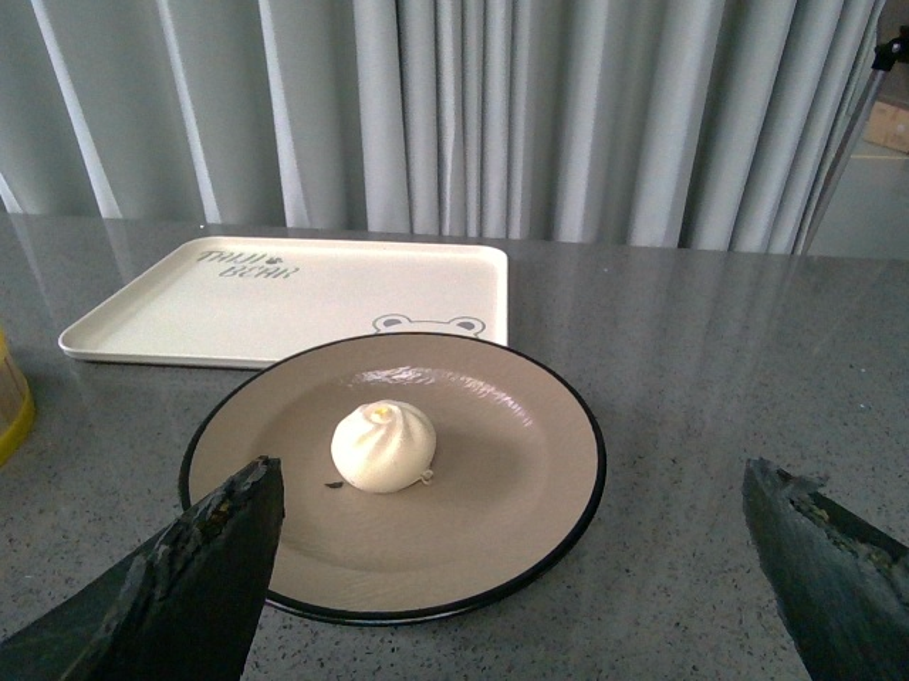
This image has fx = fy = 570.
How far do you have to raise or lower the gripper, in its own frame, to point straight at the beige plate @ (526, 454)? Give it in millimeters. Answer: The up/down move of the end effector in its own frame that lines it up with the beige plate @ (526, 454) is 147 millimeters down.
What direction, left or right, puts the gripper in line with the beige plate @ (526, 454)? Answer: The answer is right.
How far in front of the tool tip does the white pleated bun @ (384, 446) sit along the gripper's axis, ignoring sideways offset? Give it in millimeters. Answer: About 155 millimeters along the axis.
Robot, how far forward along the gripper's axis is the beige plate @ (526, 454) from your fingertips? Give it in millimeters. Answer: 176 millimeters from the fingertips.
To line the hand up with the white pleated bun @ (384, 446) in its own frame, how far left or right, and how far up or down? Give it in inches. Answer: Shift 1.8 inches to the left and 4.9 inches down.
